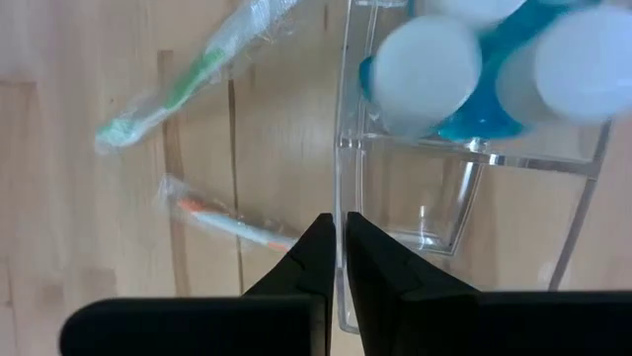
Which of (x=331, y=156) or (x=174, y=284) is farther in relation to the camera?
(x=174, y=284)

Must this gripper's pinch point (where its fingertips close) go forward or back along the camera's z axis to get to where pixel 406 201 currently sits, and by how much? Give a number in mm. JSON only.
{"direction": "forward", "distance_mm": 58}

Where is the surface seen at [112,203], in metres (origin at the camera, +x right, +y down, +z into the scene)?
(-0.126, 0.017, 0.199)

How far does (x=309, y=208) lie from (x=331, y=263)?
0.340 feet

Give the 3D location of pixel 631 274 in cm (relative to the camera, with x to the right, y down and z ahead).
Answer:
(15.0, 4.7, 15.1)

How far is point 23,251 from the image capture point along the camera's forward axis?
0.218 meters

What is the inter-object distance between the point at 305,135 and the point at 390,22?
7.0cm

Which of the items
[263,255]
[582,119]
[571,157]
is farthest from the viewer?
[263,255]

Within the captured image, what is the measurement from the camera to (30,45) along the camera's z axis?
0.195 metres

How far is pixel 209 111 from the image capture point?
0.179 meters

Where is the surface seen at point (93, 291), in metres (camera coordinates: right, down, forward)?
(-0.147, 0.077, 0.211)

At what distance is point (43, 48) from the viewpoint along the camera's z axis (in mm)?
194

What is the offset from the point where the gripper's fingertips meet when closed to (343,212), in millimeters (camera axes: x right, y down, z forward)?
(5, 1, 65)

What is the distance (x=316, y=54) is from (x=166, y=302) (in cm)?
15.1

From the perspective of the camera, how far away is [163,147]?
188mm

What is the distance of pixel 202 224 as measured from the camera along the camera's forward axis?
19.0cm

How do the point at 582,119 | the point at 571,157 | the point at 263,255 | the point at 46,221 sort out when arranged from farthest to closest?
the point at 46,221 → the point at 263,255 → the point at 571,157 → the point at 582,119

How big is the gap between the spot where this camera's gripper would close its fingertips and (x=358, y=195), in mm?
64

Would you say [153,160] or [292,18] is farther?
[153,160]

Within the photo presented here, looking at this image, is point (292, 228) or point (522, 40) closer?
point (522, 40)

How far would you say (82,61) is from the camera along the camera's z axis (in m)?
0.190

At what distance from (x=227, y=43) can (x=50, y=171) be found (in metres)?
0.145

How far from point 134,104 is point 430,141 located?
167mm

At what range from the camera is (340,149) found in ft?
0.557

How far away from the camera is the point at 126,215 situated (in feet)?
0.651

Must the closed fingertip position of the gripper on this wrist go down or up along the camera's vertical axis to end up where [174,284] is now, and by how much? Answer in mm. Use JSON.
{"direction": "down", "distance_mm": 49}

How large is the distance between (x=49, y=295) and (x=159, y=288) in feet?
0.284
